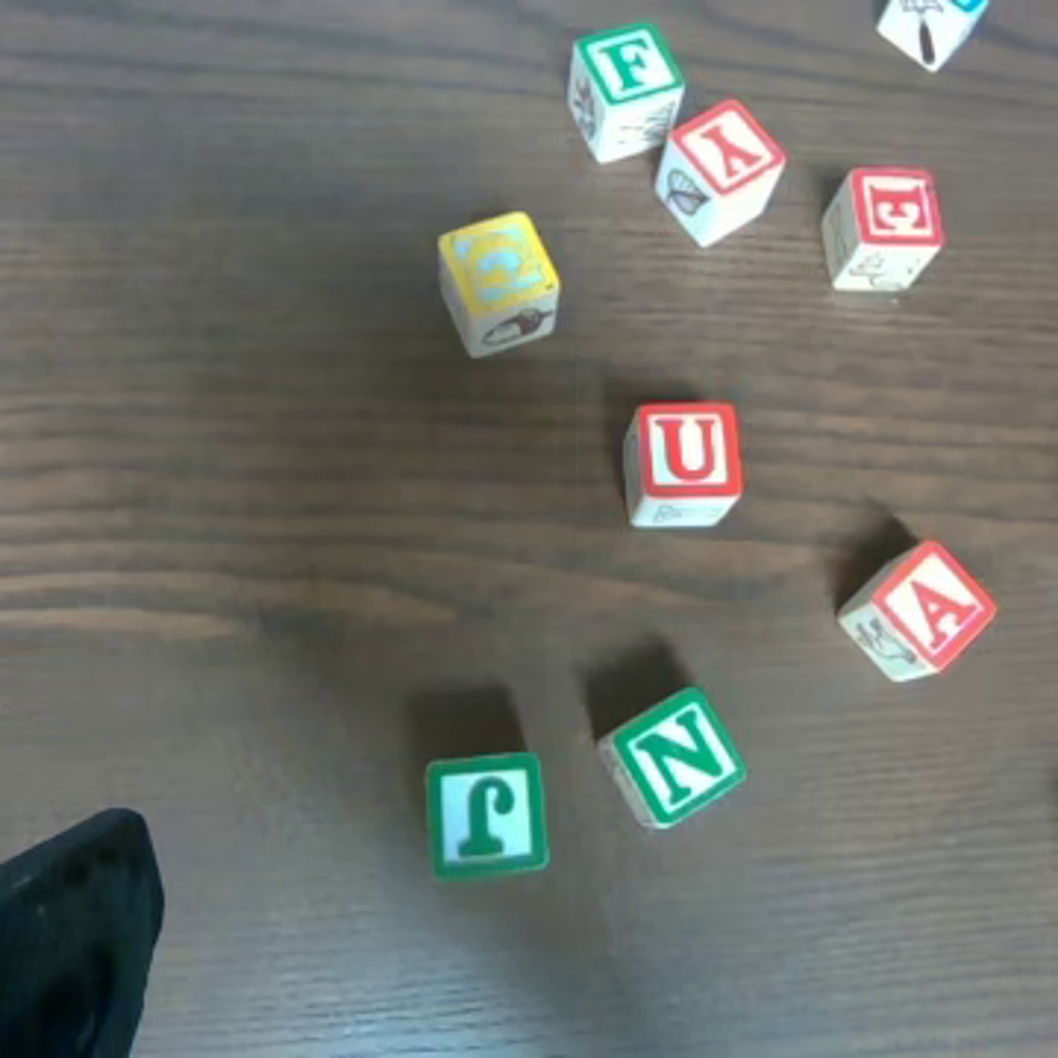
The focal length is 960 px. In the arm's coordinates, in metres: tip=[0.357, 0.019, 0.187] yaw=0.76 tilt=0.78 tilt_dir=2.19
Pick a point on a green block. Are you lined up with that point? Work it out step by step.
Green block: pixel (483, 789)
Spot straight below the gripper: (520, 852)
Gap right in the picture ≈ -0.011 m
Gap up in the picture ≈ 0.016 m
Picture right, in the arm's axes = (cos(yaw), sin(yaw)) = (cos(0.76), sin(0.76)) = (0.725, 0.689)
Picture up, in the arm's axes = (-sin(yaw), cos(yaw)) = (-0.689, 0.725)
Move = gap right × picture right + gap up × picture up = -0.011 × (0.725, 0.689) + 0.016 × (-0.689, 0.725) = (-0.019, 0.004) m
Target = tip + move = (0.357, 0.019) + (-0.019, 0.004) = (0.338, 0.023) m
Distance to move = √((-0.019)² + 0.004²) = 0.019 m
Lined up (within 0.02 m)? 0.019 < 0.02, so yes
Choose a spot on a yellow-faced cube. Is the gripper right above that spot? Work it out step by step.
Yellow-faced cube: pixel (498, 265)
Spot straight below the gripper: (520, 852)
Gap right in the picture ≈ -0.015 m
Gap up in the picture ≈ 0.173 m
Picture right, in the arm's axes = (cos(yaw), sin(yaw)) = (cos(0.76), sin(0.76)) = (0.725, 0.689)
Picture up, in the arm's axes = (-sin(yaw), cos(yaw)) = (-0.689, 0.725)
Move = gap right × picture right + gap up × picture up = -0.015 × (0.725, 0.689) + 0.173 × (-0.689, 0.725) = (-0.130, 0.115) m
Target = tip + move = (0.357, 0.019) + (-0.130, 0.115) = (0.227, 0.134) m
Distance to move = √((-0.130)² + 0.115²) = 0.174 m
Lined up (within 0.02 m)? 0.174 ≥ 0.02, so no
